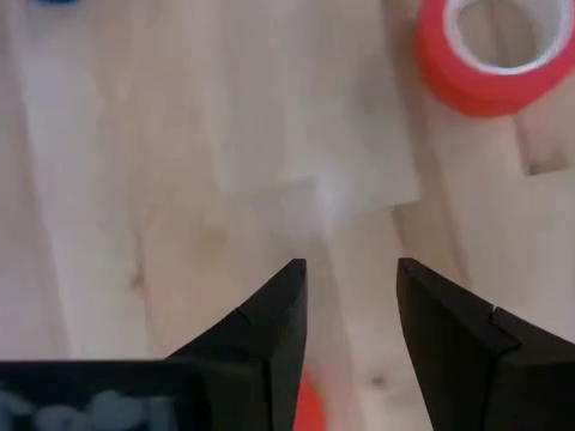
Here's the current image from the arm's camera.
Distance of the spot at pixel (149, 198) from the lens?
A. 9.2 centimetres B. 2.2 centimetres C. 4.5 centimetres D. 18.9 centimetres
D.
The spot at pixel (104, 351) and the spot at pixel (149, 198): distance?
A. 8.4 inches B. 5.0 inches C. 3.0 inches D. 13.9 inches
C.
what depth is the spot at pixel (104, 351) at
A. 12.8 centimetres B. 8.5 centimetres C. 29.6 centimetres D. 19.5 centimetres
D.
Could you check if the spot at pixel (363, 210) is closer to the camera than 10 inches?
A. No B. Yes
B.
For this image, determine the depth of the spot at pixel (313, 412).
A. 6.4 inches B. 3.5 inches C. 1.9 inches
A.
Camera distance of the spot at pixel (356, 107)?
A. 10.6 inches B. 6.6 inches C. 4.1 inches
B.
